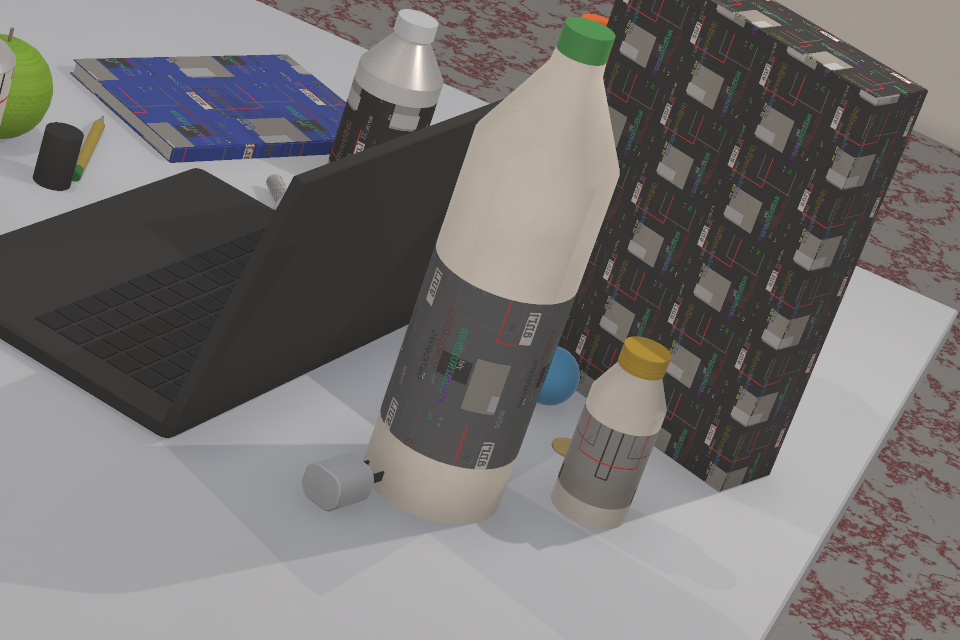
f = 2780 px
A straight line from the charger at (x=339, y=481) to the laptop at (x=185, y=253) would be 0.3 m long.
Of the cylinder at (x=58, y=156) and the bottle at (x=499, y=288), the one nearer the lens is the bottle.
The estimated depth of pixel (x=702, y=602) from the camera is 1.7 m.
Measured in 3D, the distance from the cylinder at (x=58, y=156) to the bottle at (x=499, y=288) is 0.4 m.
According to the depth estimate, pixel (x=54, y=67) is 2.1 m from the camera.
